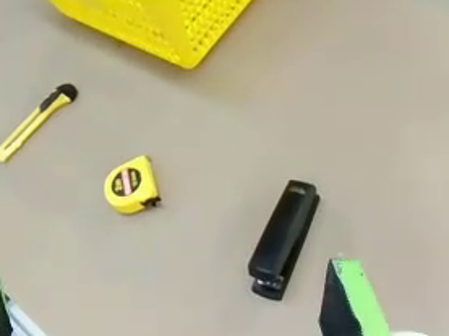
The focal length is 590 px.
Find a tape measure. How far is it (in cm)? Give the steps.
Position in the image: (132, 190)
Edges: (106, 197), (154, 178)
Size in pixels = √((154 - 106)² + (197 - 178)²) = 52 px
True size ≈ 6.0 cm
Distance from the camera = focal length · true size / size in pixels = 590 · 6.0 / 52 = 68.1 cm
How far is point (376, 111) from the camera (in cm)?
63.7
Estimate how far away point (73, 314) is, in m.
0.613
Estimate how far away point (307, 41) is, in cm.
73.2
